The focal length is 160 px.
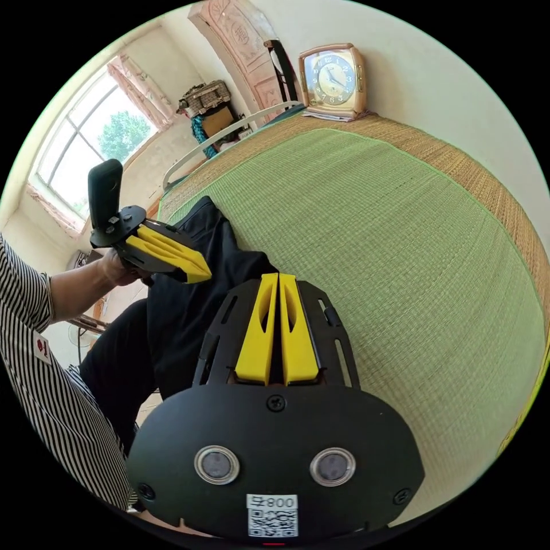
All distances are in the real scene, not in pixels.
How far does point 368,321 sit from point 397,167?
0.338m

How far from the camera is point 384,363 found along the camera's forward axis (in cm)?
14.3

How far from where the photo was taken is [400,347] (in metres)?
0.143

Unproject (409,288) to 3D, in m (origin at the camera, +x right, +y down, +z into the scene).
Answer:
(0.165, 0.011, 0.162)

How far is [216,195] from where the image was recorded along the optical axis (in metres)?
0.411

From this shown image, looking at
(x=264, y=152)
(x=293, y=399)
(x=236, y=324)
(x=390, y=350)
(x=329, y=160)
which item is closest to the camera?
(x=293, y=399)

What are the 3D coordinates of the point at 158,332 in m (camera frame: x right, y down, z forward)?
(-0.213, 0.093, 0.232)

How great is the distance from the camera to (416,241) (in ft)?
0.586

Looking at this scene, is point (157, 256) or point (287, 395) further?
point (157, 256)

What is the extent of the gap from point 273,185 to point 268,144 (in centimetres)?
30.3

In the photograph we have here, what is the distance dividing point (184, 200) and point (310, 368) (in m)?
0.648

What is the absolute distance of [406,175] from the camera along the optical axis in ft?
0.732

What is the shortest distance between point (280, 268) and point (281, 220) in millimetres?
98

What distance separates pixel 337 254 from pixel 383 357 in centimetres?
14.6

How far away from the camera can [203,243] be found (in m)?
0.294

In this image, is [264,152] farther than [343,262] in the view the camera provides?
Yes

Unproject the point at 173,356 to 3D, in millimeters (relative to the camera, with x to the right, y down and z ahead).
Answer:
(-167, 123, 208)

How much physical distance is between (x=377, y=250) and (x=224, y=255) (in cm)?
23.9

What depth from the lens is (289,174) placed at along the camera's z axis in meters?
0.335

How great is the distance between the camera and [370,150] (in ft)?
0.930

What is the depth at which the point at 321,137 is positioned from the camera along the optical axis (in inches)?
14.86

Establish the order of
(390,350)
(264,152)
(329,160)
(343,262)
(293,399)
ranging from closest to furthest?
(293,399), (390,350), (343,262), (329,160), (264,152)

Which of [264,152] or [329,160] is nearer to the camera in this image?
[329,160]
